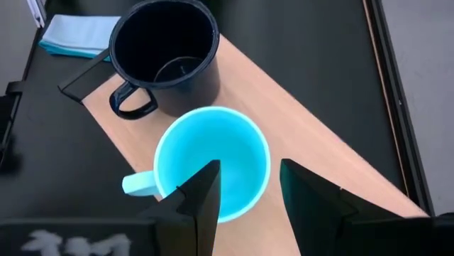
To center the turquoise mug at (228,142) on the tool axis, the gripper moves 1.0 centimetres to the left and 3.4 centimetres down.
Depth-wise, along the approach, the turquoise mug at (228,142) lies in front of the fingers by 10.7 centimetres.
